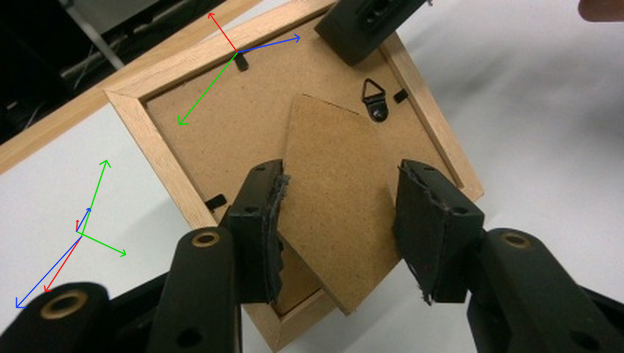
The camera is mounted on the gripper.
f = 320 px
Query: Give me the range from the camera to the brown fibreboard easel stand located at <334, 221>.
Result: 0.089 m
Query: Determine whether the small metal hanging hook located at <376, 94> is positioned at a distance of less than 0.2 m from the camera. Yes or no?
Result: yes
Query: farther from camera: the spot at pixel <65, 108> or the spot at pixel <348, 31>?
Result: the spot at pixel <65, 108>
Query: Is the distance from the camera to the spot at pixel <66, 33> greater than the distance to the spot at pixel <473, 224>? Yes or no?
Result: yes
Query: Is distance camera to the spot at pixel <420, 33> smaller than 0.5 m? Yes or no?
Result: yes
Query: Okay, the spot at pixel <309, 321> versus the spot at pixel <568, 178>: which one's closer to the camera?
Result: the spot at pixel <309, 321>
